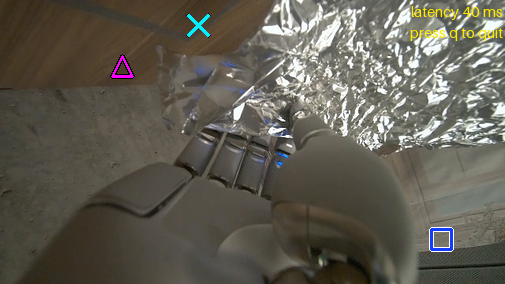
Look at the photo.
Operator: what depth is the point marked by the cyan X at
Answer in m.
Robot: 0.362m
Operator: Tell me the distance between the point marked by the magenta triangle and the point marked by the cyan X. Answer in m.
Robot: 0.181m
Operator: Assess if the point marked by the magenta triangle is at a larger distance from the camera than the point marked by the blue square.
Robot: no
